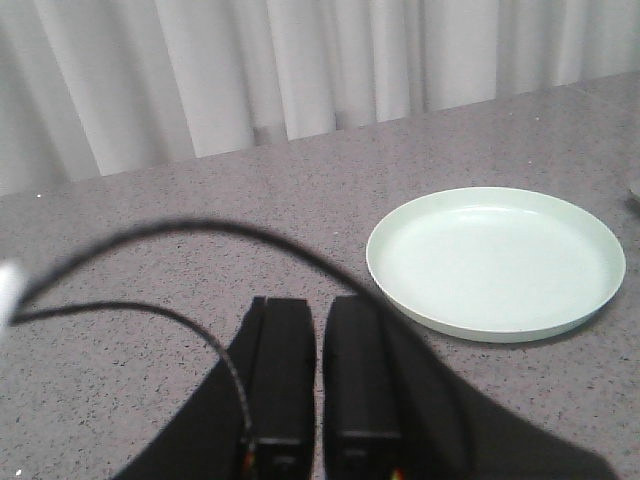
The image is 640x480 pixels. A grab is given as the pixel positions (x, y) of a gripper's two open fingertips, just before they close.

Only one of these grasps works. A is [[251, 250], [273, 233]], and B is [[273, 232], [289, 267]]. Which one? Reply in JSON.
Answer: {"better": "A", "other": "slips"}

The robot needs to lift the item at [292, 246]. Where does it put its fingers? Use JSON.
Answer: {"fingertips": [[249, 251], [272, 232]]}

